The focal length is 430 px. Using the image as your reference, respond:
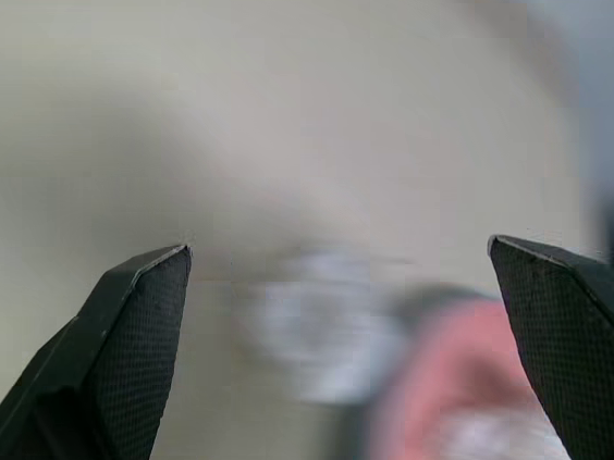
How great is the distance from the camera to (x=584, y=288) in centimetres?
7.0

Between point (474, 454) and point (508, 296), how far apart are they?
12.3 centimetres

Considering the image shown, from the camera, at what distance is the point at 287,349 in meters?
0.153

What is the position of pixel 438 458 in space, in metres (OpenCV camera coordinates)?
(0.052, 0.092, 0.172)

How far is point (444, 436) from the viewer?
177 millimetres

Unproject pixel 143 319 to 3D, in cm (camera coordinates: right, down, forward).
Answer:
(-2.8, 1.5, 7.2)

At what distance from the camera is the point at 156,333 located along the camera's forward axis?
0.077 metres

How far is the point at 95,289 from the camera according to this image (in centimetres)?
6.9

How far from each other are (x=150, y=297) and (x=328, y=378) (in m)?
0.101

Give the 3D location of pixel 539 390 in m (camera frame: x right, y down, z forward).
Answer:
(0.044, 0.031, 0.082)

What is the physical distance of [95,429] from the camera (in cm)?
5.8

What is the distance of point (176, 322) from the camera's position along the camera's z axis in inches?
3.58

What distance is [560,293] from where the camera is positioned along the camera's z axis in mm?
75

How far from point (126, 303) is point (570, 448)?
0.253 ft

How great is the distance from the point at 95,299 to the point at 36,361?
0.040 feet

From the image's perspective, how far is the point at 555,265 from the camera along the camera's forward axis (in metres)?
0.077

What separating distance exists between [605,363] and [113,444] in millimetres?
74
